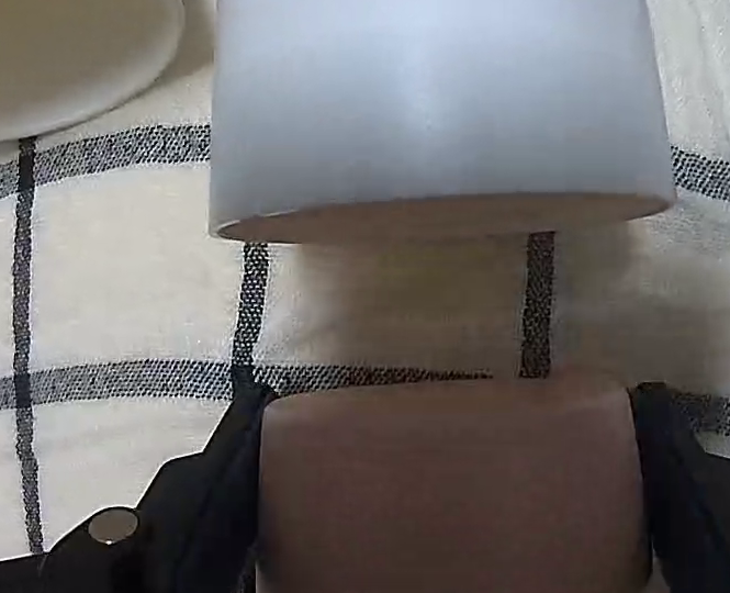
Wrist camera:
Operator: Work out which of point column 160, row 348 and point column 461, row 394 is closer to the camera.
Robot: Point column 461, row 394
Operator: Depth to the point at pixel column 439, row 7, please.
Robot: 69 mm
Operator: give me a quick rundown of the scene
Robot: Black gripper fingers are holding a smooth pinkish-brown object at the bottom of the frame. Ahead of it is a pale, bluish-white rounded object, with part of a cream-coloured rounded item in the top left corner. It's all over a cream cloth with a dark grid pattern.
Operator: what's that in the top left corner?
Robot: It's part of a smooth, off-white item with a curved edge, possibly a plate or bowl, but it's cut off by the frame.
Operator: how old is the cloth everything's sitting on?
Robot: Can't tell the cloth's age from a photo.
